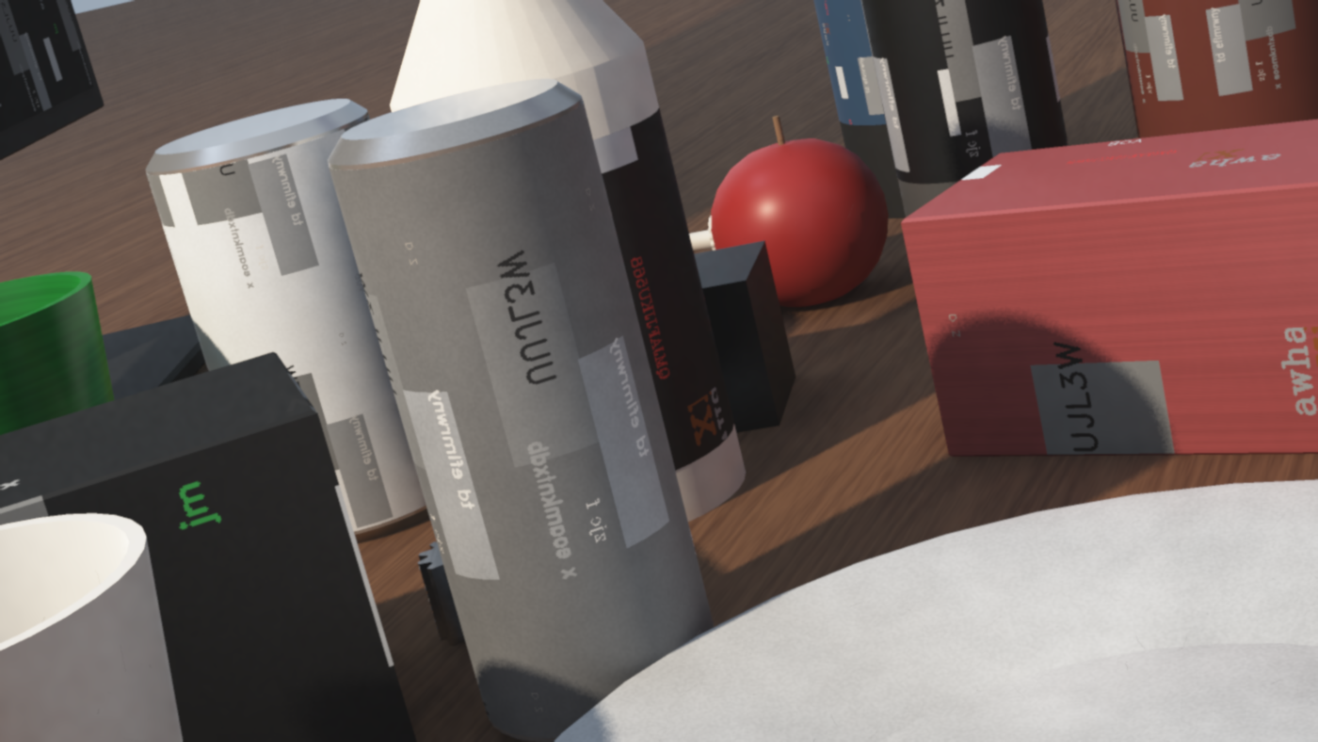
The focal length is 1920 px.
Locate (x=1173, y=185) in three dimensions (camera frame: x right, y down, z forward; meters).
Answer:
(0.124, -0.045, 0.464)

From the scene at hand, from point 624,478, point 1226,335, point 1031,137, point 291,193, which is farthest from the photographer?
point 1031,137

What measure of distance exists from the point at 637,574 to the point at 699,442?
12.6 centimetres

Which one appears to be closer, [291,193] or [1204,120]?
[291,193]

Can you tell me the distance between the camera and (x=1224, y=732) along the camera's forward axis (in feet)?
1.12

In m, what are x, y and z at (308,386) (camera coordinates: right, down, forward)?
(-0.100, 0.004, 0.546)

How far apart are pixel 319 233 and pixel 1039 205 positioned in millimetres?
199

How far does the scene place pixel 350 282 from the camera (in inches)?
21.44

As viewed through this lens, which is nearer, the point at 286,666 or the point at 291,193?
the point at 286,666

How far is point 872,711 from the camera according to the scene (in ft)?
1.23

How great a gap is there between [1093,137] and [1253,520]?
479mm

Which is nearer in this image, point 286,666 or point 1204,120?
point 286,666

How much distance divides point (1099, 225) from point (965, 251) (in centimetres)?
3.7

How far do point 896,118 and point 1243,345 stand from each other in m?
0.22

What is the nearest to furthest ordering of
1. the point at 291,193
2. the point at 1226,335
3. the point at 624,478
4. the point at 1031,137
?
the point at 624,478
the point at 1226,335
the point at 291,193
the point at 1031,137

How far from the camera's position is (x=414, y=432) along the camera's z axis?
392 millimetres

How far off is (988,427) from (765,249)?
124 mm

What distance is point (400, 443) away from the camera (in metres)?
0.56

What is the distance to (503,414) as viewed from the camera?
1.241ft

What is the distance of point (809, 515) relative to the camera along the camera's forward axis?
0.50 m

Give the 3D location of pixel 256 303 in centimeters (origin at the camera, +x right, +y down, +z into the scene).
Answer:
(-11.3, -1.9, 54.0)

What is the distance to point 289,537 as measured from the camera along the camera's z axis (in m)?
0.40

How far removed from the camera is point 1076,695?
0.37 m
